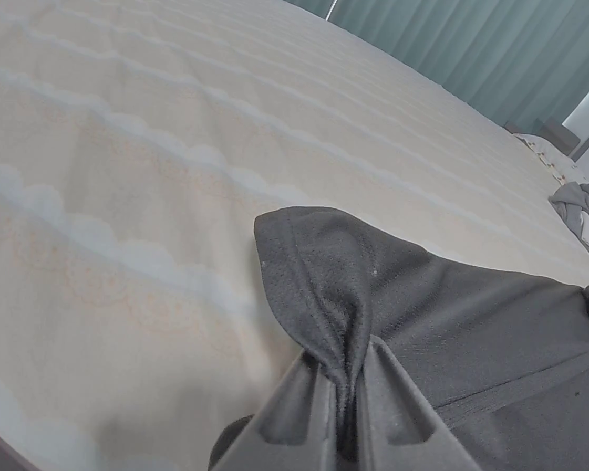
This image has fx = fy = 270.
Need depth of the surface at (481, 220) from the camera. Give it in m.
It's 0.255 metres away.
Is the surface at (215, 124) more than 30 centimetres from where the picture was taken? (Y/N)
N
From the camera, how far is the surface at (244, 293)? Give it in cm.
The depth is 12.1 centimetres.
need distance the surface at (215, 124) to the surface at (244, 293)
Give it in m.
They're about 0.129 metres apart.
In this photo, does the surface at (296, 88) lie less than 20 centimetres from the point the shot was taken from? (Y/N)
N
